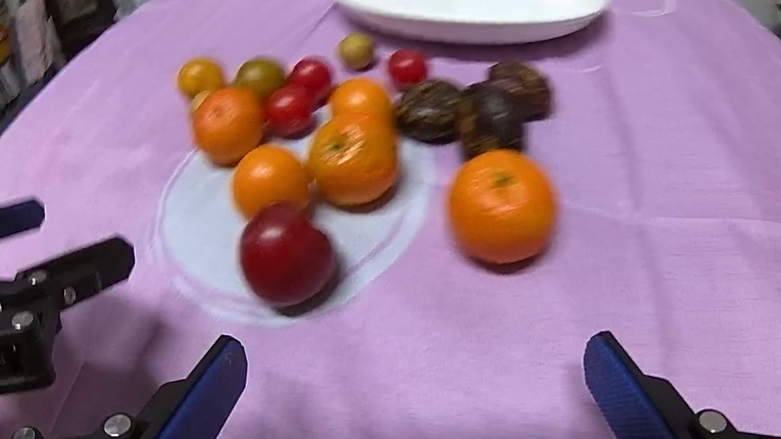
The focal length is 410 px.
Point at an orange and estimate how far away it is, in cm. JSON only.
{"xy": [501, 197], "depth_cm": 14.5}
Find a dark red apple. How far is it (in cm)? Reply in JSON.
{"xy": [285, 257], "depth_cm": 13.8}
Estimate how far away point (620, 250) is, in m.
0.163
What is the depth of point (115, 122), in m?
0.266
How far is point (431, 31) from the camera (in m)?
0.259
